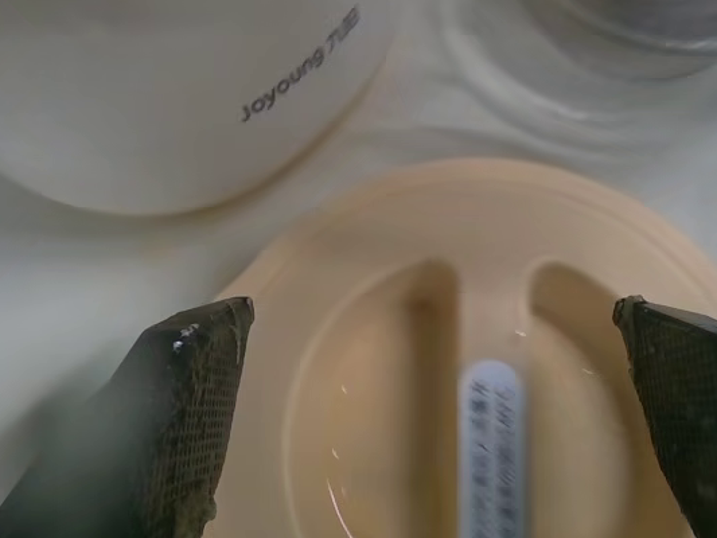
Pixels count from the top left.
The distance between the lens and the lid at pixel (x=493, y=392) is 11 centimeters.
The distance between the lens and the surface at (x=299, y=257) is 12 centimeters.
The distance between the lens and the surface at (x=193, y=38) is 10 centimeters.
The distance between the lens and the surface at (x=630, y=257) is 12 centimeters.
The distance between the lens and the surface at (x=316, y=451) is 11 centimeters.
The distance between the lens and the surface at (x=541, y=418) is 11 centimeters.
